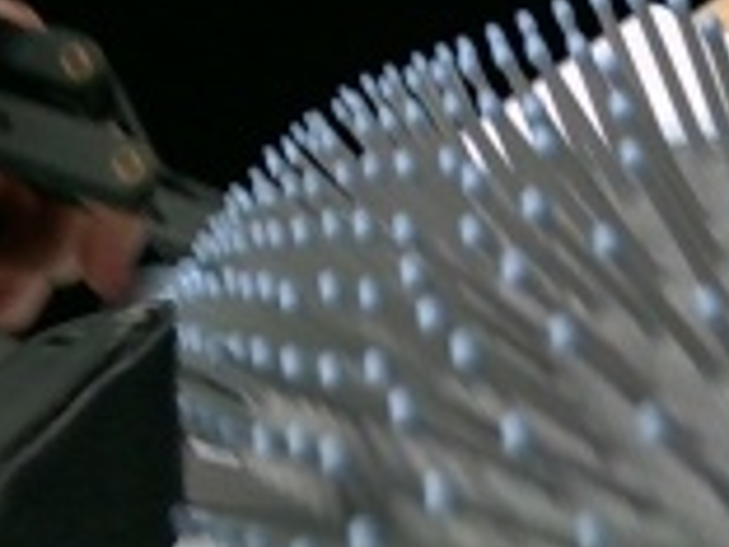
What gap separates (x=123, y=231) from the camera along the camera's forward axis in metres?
0.229

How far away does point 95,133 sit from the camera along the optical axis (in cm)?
19.4

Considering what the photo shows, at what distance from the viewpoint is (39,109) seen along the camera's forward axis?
0.195m

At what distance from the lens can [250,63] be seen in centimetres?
118.2

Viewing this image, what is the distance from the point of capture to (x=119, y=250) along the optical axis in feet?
0.762

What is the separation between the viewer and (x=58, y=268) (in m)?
0.224
